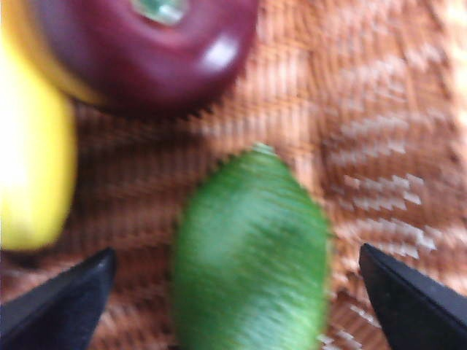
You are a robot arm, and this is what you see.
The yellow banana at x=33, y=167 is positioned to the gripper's left.
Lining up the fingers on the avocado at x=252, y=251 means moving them 0.003 metres to the right and 0.014 metres up.
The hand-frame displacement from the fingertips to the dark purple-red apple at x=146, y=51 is 0.023 metres to the left, 0.071 metres up and 0.020 metres back.
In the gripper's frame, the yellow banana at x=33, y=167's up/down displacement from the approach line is 0.039 metres up.
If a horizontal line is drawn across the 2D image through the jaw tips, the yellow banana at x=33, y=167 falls above it.
